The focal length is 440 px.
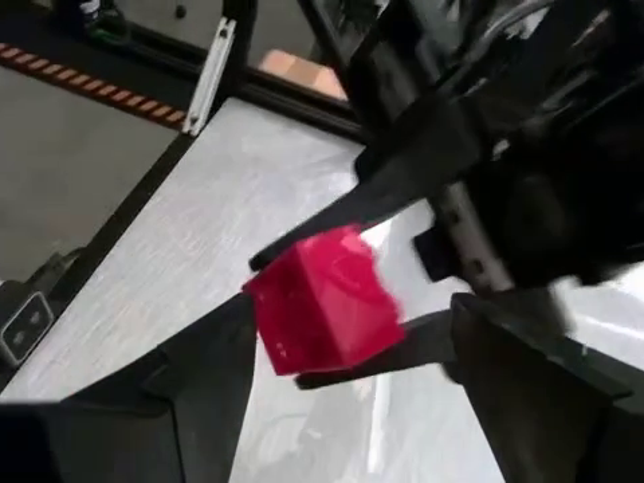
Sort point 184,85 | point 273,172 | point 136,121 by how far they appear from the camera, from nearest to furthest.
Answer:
point 273,172
point 184,85
point 136,121

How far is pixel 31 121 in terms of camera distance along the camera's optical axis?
1.633m

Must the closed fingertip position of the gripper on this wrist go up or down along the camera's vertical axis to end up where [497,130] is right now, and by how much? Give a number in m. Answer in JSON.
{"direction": "up", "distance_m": 0.053}

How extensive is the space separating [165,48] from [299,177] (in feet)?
1.007

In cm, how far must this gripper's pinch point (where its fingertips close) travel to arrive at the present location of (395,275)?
39.3

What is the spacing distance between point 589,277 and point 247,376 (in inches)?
4.62

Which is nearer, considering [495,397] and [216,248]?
[495,397]

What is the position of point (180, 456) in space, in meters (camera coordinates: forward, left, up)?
(0.062, 0.020, -0.031)

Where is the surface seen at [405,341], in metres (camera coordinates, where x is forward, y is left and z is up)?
(0.129, -0.024, -0.029)

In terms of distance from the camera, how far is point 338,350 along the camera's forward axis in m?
0.109

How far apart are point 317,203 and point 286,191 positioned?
0.133 ft

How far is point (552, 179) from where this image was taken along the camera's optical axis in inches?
5.69

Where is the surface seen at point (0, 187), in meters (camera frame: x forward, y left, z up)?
(1.398, 1.065, 0.180)

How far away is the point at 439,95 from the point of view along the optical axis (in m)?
0.140

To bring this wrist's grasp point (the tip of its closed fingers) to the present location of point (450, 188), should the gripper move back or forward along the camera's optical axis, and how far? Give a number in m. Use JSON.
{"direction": "forward", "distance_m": 0.052}

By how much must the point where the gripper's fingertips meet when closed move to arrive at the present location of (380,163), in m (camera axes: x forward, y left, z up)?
(0.047, -0.014, 0.046)

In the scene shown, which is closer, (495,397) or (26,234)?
(495,397)

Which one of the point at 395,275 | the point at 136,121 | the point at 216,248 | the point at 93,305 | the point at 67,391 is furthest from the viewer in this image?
the point at 136,121

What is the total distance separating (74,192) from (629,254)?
64.65 inches

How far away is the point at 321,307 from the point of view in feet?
0.361

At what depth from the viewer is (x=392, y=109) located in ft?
0.619

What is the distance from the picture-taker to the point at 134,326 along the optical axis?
14.39 inches

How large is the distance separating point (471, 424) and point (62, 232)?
1367mm

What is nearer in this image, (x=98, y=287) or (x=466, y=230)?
(x=466, y=230)

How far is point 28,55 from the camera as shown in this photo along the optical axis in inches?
74.88

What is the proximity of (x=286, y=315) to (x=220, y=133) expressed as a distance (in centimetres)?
49.7

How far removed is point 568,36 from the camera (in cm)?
12.8
